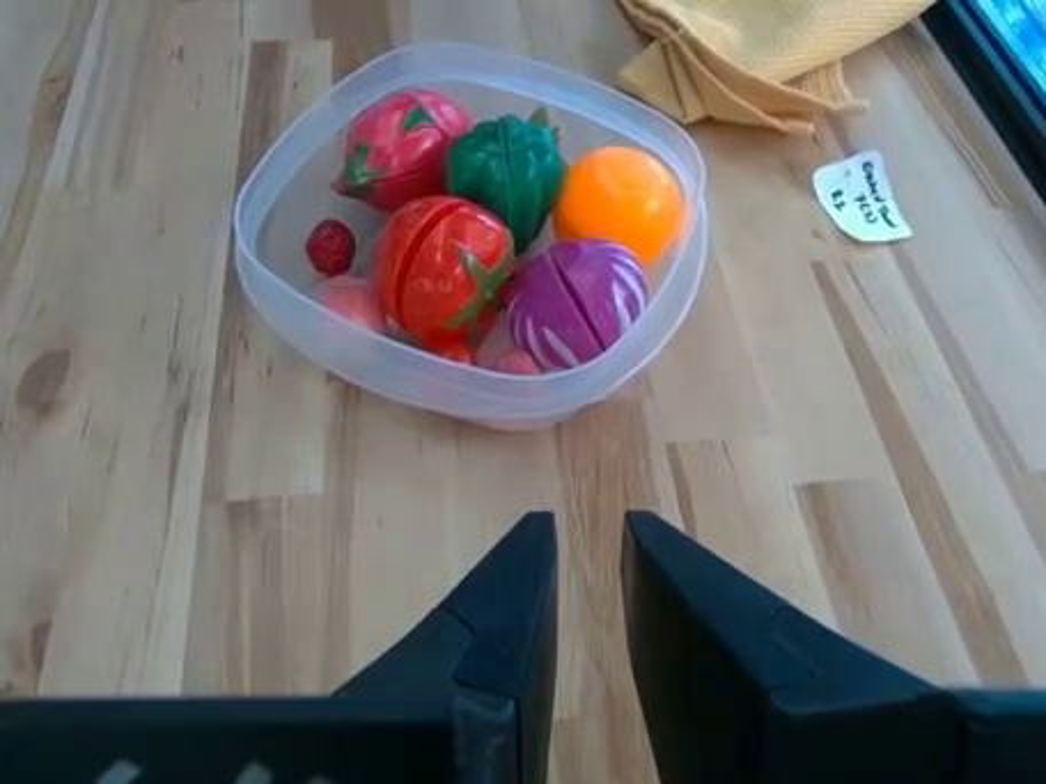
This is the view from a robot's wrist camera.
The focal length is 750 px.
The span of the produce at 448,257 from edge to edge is 4.7 centimetres.
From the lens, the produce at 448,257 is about 27.1 centimetres away.
